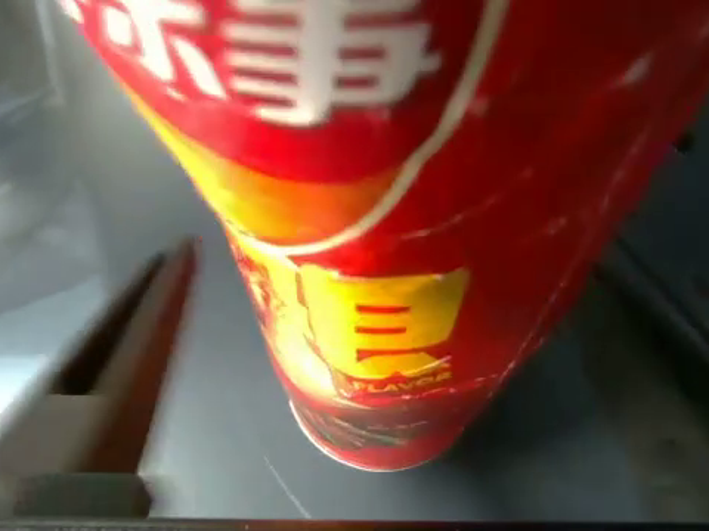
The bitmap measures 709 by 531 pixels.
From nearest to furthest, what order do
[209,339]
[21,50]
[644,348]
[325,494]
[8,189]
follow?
[644,348]
[325,494]
[209,339]
[8,189]
[21,50]

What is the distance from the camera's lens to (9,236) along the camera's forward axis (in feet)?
0.74

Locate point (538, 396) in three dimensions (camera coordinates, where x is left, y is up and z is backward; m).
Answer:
(-0.066, -0.047, -0.175)

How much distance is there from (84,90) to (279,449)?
23.7cm

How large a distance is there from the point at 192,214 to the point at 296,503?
135mm

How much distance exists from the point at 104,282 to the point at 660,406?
20.7cm

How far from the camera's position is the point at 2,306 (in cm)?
20.7

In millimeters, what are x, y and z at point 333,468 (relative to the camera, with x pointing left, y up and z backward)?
(7, -70, -166)

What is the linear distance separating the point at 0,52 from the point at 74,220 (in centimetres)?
15.7

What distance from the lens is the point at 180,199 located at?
23.1cm

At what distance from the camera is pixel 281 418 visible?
0.18 metres

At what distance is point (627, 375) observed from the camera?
9.3 centimetres

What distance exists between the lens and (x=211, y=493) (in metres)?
0.16

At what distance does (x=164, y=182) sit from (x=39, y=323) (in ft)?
0.28

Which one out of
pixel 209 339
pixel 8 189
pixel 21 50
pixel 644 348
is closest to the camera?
pixel 644 348

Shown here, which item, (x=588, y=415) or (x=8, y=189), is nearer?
(x=588, y=415)

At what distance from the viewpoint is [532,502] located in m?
0.16

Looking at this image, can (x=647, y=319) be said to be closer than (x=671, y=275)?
Yes

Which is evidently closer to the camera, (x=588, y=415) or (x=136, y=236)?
(x=588, y=415)

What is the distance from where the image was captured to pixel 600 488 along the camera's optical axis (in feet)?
0.52

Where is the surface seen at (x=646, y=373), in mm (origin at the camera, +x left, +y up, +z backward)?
(-52, -19, -88)

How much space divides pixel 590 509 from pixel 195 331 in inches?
6.08

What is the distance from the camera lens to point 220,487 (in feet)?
0.54
